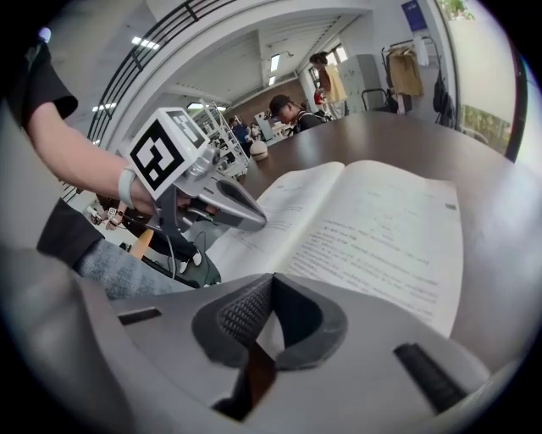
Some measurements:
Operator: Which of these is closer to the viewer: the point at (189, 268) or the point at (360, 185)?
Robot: Looks like the point at (360, 185).
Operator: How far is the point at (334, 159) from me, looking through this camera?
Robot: 29.9cm or so.
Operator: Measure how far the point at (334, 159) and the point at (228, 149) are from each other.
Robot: Approximately 234.4cm.
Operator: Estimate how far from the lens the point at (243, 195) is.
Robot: 18.9cm from the camera.
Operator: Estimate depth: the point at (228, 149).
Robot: The point at (228, 149) sits about 216.3cm away.
